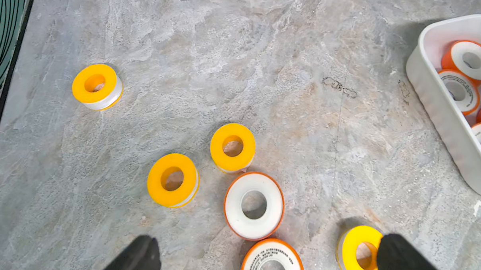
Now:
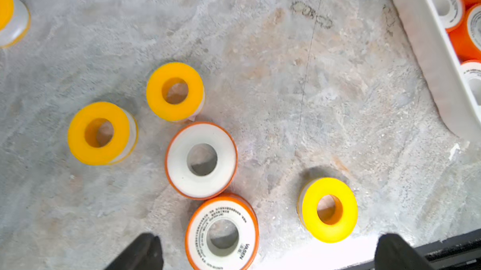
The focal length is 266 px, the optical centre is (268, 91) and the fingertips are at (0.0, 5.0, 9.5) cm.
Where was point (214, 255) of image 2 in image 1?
out of view
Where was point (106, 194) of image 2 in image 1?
[170, 234]
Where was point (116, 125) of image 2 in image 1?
[186, 172]
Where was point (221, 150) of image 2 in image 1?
[270, 197]
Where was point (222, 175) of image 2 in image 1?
[271, 218]
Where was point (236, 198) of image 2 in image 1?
[283, 241]
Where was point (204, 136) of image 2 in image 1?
[256, 184]
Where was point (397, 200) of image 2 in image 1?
[429, 253]
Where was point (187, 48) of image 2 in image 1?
[240, 112]
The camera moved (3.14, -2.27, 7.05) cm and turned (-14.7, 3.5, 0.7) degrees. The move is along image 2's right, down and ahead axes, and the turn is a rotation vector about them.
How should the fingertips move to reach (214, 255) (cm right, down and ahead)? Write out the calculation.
In image 1: out of view, so can't triangulate
Depth ~ 26.1 cm
Right of the camera ~ -5.3 cm
Down from the camera ~ 15.1 cm
From the fingertips = (right, down, depth) - fingertips = (-5.3, 15.1, 26.1) - (0.0, 5.0, 9.5) = (-5.3, 10.1, 16.6) cm
Would the fingertips close on that exact spot? no
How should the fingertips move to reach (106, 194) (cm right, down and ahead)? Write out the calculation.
In image 1: (170, 234)
Lens distortion: small
Without the rotation = (170, 234) rotated by (14.7, -3.5, -0.7) degrees = (163, 158)
Shift in x = 163 - 106 = 57 px
Pixels from centre = 163 - 268 = -105 px
Depth = (focal length * move right - pixels from centre * move ahead) / shift = (266 * 3.14 - (-105) * 7.05) / 57 = (835.24 - (-740.25)) / 57 = 1575.49 / 57 = 27.6 cm
Right of the camera ~ -16.8 cm
Down from the camera ~ 10.0 cm
From the fingertips = (right, down, depth) - fingertips = (-16.8, 10.0, 27.6) - (0.0, 5.0, 9.5) = (-16.8, 5.0, 18.1) cm
Would the fingertips close on that exact spot? no
